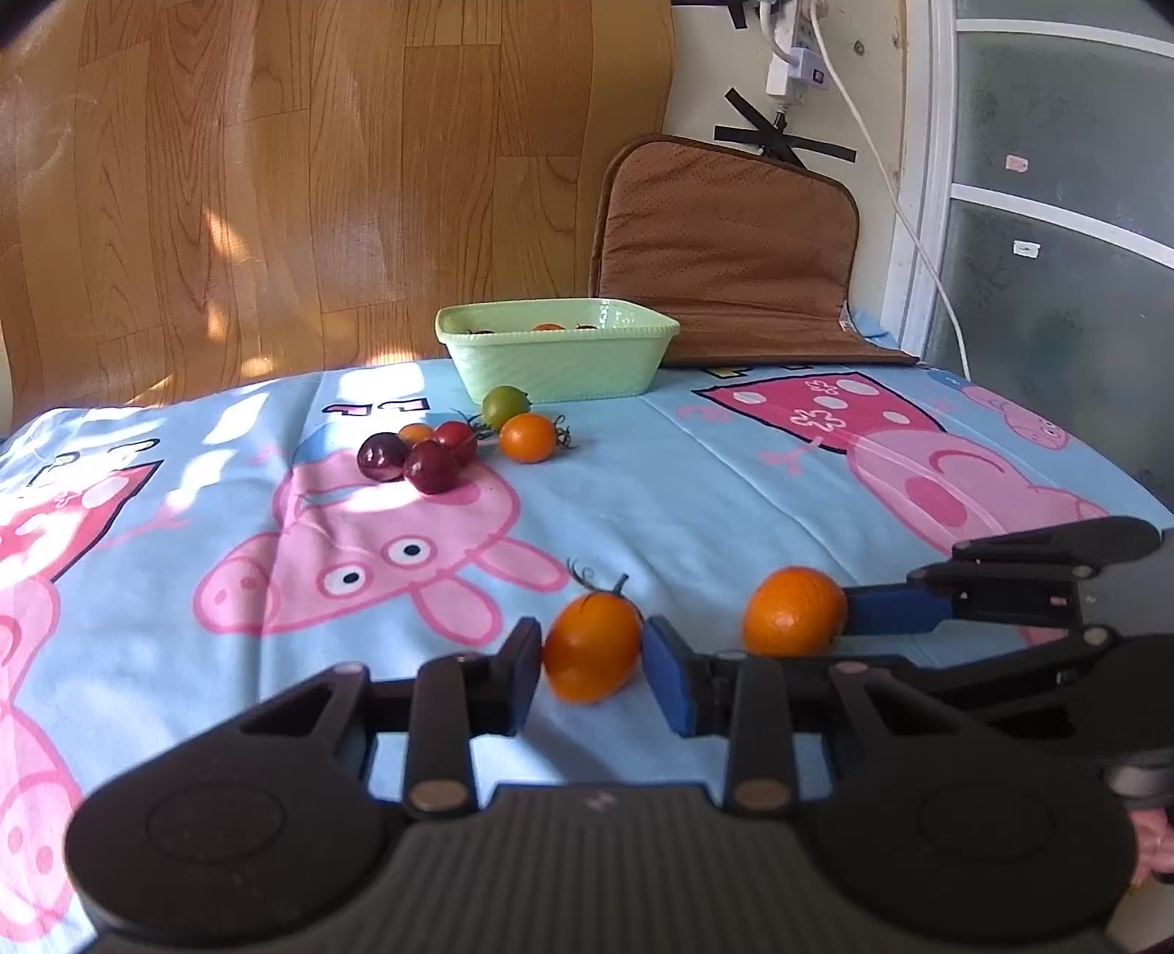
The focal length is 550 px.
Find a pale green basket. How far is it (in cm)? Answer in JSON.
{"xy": [613, 359], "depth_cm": 36.8}
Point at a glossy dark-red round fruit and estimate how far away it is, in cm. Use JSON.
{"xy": [381, 459], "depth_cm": 26.1}
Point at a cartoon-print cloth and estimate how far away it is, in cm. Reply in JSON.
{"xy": [193, 558], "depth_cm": 20.5}
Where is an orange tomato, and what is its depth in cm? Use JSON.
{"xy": [797, 610], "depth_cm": 16.1}
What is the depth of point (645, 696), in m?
0.167
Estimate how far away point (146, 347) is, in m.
0.398
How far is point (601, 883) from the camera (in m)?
0.044
